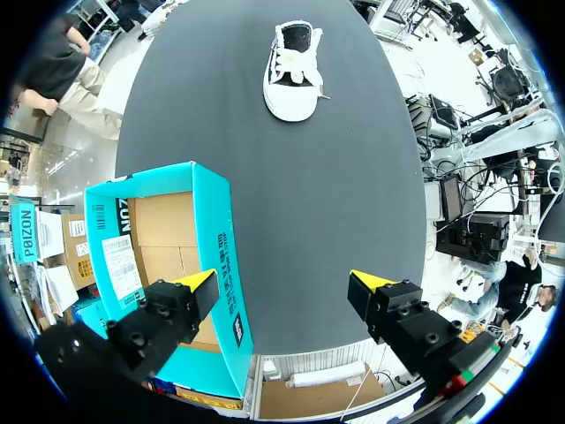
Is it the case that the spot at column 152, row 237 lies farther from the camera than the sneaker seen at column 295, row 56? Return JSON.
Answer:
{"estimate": true}
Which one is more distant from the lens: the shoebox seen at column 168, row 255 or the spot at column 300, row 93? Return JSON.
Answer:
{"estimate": "shoebox seen at column 168, row 255"}
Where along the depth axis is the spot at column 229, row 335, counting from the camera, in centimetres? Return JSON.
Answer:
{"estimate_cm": 20.7}
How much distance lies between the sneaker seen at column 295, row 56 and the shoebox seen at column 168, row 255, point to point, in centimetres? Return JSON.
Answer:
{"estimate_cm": 43.0}
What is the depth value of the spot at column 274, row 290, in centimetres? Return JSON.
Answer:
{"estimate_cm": 32.3}
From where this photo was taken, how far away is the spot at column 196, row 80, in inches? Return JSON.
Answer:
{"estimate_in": 12.2}
